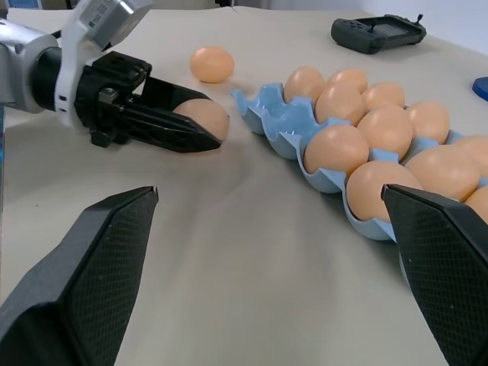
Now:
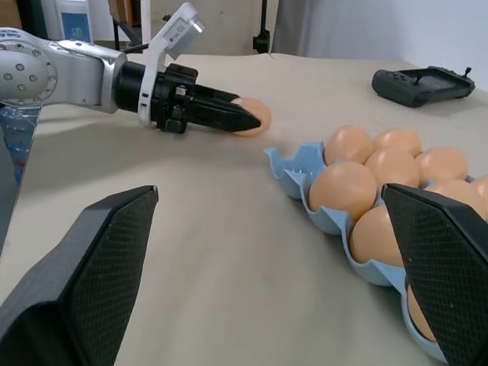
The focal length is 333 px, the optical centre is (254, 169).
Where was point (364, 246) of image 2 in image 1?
[315, 160]
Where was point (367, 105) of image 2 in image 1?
[326, 53]
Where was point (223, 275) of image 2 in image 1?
[201, 194]
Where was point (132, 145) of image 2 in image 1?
hidden
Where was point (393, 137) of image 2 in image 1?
[344, 77]
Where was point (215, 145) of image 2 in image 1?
hidden
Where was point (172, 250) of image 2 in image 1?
[155, 177]
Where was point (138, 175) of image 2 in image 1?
hidden
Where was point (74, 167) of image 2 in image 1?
[54, 117]
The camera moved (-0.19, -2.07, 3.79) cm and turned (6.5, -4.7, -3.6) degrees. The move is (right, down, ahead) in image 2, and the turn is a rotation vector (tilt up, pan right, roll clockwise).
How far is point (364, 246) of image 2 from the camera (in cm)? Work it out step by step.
Same point in image 1: (315, 160)
Lens distortion: small
With the camera's turn undone = (315, 160) rotated by (-6.5, 4.7, 3.6) degrees = (343, 203)
Disparity in y = 203 - 246 = -43 px
Pixels from centre = 203 - 169 = 34 px
Depth = (focal length × move down - pixels from centre × move ahead) / disparity = (333 × (-2.07) - 34 × 3.79) / (-43) = (-689.31 - 128.86) / (-43) = -818.17 / (-43) = 19.0 cm
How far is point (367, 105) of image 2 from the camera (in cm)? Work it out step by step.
Same point in image 1: (326, 53)
Lens distortion: small
With the camera's turn undone = (326, 53) rotated by (-6.5, 4.7, 3.6) degrees = (358, 97)
Disparity in x = 358 - 367 = -9 px, too small to triangulate
Depth ≈ 52.2 cm
